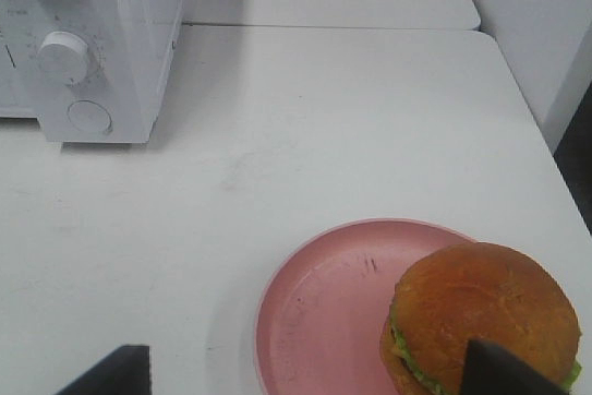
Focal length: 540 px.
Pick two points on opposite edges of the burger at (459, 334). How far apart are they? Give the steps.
Physical size ≈ 12.1 cm
Edge pixels: (382, 360), (566, 299)
Size in the image = √((566 - 382)² + (360 - 299)²) = 194 px
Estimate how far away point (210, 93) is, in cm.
59.1
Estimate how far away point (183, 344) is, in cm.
39.6
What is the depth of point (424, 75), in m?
0.630
